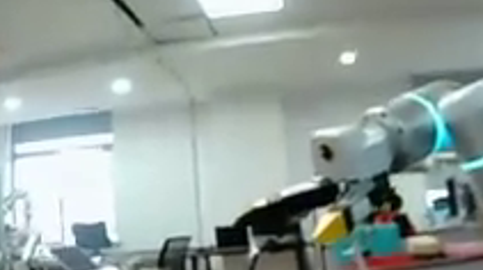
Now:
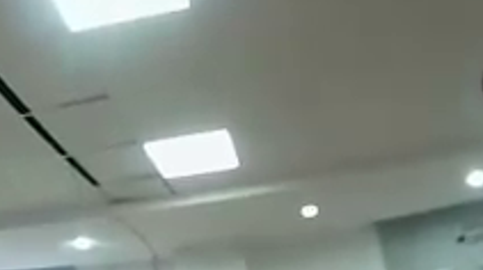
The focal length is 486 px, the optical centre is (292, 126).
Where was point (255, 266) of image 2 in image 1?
[290, 110]
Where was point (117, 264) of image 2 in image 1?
[154, 107]
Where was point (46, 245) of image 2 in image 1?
[85, 91]
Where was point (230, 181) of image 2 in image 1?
[273, 23]
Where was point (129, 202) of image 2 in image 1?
[171, 43]
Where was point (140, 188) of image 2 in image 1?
[184, 29]
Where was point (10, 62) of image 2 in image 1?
out of view
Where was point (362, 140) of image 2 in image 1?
out of view
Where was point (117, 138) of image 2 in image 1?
out of view
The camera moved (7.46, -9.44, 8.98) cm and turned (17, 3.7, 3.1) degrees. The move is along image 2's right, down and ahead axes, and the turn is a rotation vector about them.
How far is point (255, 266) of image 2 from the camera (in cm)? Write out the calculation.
Match in image 1: (290, 110)
Lens distortion: too large to triangulate
Depth by eye: about 512.3 cm
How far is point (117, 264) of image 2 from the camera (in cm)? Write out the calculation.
Match in image 1: (154, 107)
Lens distortion: too large to triangulate
Depth by eye: about 512.8 cm
